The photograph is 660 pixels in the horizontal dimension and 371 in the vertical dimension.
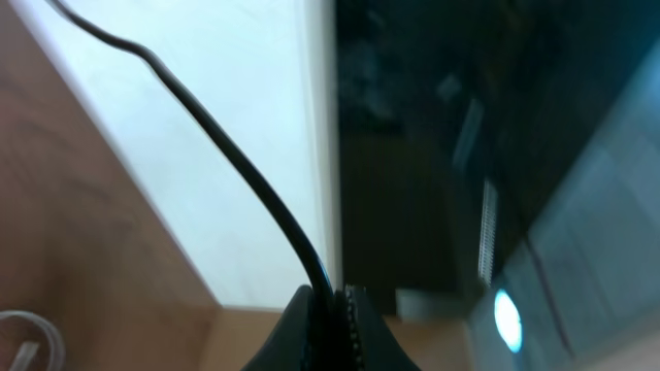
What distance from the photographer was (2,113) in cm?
39.1

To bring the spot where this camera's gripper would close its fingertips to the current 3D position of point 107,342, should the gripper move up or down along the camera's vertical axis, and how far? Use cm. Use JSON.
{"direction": "down", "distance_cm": 24.2}

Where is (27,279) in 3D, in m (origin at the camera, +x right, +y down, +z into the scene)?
(-0.398, 0.123, 0.433)

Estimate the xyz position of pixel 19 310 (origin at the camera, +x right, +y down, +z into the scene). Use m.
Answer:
(-0.401, 0.160, 0.425)

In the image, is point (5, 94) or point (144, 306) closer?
point (5, 94)

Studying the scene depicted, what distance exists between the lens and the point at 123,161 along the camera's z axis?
59.1 centimetres

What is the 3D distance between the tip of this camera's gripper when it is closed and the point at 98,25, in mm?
504

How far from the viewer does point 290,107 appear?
0.498 metres

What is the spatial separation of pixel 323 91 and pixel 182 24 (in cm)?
19.9

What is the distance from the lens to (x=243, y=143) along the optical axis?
0.555 m

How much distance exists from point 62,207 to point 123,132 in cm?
14.9

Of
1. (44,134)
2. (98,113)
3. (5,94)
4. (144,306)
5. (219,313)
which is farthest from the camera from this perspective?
(219,313)

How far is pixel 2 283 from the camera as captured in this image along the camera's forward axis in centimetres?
40.4

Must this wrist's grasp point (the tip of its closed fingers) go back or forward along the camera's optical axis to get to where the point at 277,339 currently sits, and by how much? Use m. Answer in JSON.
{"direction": "back", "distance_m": 0.031}

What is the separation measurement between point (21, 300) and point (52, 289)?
1.60 inches

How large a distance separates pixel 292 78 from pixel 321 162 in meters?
0.163

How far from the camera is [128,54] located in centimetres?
45.1

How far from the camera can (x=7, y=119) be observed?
397 millimetres

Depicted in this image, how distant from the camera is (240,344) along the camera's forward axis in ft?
3.248

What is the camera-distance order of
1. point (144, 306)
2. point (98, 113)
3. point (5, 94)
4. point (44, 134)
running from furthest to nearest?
point (144, 306) → point (98, 113) → point (44, 134) → point (5, 94)

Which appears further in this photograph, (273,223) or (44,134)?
(273,223)

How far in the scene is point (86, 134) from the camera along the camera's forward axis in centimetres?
50.8

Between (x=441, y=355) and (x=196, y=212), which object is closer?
(x=196, y=212)

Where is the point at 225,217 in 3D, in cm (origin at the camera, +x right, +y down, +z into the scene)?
(-22.7, 6.8, 71.1)

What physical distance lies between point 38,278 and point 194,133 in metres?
0.289

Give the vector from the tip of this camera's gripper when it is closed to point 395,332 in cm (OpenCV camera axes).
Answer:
(19.0, 40.5, 90.5)

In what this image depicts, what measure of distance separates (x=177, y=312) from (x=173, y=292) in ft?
0.199
